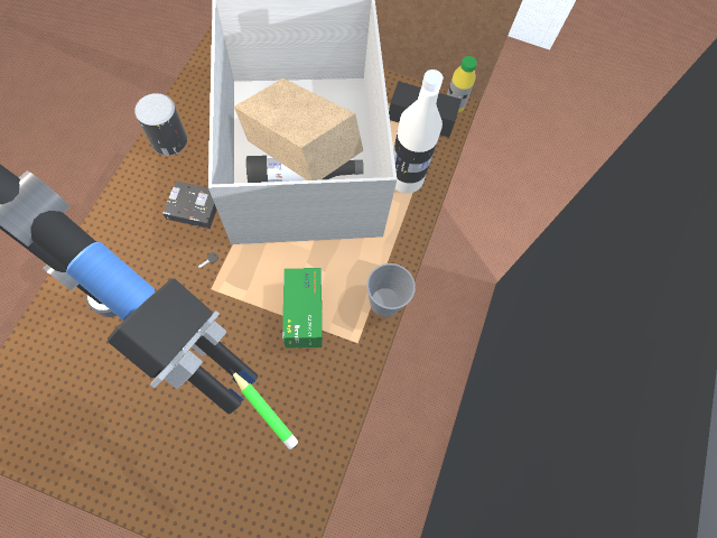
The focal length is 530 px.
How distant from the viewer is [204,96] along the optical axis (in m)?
1.155

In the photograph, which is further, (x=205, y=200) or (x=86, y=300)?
(x=205, y=200)

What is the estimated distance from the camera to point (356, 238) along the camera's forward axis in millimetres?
1052

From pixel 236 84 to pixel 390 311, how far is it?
630 millimetres

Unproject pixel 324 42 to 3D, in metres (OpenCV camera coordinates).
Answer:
(-0.070, -0.467, 1.085)

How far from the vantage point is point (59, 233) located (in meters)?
0.529

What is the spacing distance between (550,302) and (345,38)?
75.4 cm

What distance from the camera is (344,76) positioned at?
3.889 feet

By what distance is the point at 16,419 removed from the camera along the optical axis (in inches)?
35.15

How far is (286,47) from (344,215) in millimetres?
405

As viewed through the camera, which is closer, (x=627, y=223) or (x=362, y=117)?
(x=627, y=223)

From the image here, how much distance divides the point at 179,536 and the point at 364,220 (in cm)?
61.3

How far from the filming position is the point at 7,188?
510 mm

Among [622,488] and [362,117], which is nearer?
[622,488]

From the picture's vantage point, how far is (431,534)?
5.132 feet

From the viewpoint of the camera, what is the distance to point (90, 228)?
1.027 m

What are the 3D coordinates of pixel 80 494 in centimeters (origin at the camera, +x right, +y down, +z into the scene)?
(-45.3, 36.7, 85.7)

